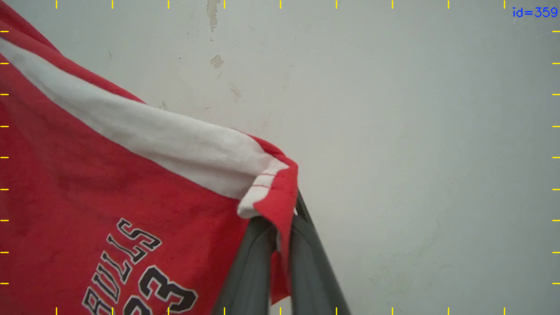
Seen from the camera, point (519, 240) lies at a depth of 25 cm.
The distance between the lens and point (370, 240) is 27 cm.
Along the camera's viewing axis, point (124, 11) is 36 cm out.
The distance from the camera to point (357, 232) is 27 cm.
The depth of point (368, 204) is 27 cm.
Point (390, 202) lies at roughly 27 cm from the camera.
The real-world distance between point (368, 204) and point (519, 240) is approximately 18 cm.
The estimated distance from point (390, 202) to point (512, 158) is 16 cm.
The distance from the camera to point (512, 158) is 26 cm.
